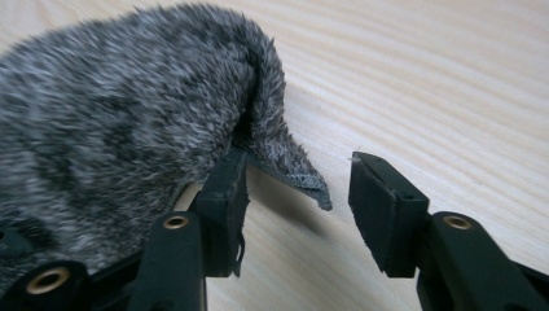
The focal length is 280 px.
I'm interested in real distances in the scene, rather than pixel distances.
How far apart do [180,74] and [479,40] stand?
181 mm

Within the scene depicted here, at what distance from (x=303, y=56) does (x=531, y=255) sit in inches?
5.87

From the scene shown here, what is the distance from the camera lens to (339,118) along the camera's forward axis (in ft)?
0.505

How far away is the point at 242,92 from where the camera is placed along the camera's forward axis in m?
0.098

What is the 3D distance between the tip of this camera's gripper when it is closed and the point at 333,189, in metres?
0.032

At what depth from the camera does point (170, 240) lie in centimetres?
6.1

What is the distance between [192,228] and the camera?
65 mm

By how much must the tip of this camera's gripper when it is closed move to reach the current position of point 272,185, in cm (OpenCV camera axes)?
(-1.0, 0.9, 2.6)

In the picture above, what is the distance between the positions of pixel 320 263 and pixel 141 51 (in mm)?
113

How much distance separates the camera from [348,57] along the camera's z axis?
173 mm

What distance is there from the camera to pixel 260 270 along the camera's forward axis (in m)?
0.122

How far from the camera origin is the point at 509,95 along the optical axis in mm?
154

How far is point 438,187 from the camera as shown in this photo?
13.3 centimetres

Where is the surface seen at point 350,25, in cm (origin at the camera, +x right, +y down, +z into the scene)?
(5.0, -8.6, 18.6)

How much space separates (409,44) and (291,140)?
0.113 m

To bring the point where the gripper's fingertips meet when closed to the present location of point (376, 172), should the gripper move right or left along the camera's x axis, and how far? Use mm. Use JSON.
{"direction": "right", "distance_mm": 21}

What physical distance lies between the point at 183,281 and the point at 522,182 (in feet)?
0.515

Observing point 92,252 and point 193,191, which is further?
point 193,191

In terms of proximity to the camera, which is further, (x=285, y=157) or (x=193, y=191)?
(x=193, y=191)

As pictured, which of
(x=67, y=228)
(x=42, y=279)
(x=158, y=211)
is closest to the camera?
(x=42, y=279)

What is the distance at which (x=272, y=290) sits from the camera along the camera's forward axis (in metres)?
0.118

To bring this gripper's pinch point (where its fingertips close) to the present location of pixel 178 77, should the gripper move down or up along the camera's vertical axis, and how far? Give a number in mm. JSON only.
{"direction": "up", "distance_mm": 37}

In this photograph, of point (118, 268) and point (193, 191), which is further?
point (193, 191)

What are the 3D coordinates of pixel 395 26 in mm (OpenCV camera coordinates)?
(79, -84, 183)

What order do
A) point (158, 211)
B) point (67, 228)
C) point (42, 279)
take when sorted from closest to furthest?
1. point (42, 279)
2. point (67, 228)
3. point (158, 211)

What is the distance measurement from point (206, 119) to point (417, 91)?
0.125 meters

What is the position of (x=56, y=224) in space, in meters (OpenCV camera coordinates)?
(-0.073, 0.023, 0.094)
